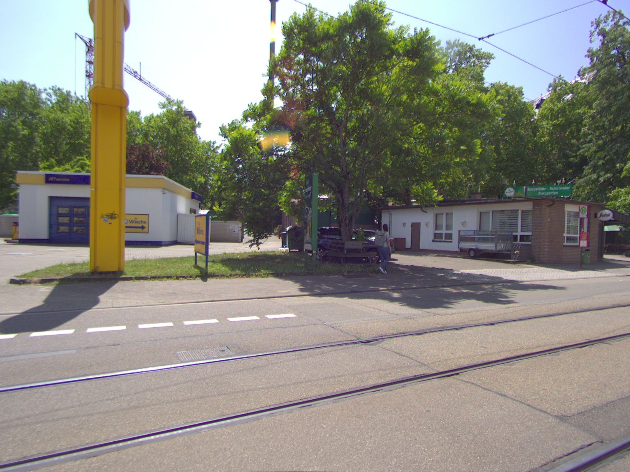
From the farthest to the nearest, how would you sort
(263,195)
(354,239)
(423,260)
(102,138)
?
(423,260) → (354,239) → (263,195) → (102,138)

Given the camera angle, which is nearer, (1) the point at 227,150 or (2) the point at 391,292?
(2) the point at 391,292

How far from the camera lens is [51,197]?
978 inches

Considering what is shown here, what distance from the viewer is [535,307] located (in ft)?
27.1

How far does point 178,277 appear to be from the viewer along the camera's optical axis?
34.6 feet

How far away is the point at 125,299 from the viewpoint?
7.82 metres

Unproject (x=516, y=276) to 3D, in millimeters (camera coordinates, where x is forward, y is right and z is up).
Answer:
(14313, 7248, -1404)

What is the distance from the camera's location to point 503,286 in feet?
37.0

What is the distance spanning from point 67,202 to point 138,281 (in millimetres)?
19594

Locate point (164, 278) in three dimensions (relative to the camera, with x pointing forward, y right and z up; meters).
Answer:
(10.29, -4.07, -1.11)

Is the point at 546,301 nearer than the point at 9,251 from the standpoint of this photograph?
Yes

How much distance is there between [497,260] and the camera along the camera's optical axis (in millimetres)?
20486

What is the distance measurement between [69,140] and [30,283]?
49.1 metres

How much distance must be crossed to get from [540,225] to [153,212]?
23188 mm

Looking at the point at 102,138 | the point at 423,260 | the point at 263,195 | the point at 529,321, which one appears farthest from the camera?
the point at 423,260

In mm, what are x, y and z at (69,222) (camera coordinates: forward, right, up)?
(25055, -16286, 842)

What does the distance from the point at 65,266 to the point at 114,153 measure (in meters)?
3.36

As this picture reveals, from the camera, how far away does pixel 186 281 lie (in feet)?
33.0

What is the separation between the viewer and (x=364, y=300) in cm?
841

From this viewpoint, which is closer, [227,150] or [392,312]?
[392,312]

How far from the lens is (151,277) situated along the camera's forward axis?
1028 centimetres

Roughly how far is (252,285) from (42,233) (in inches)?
865

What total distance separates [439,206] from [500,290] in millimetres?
17110
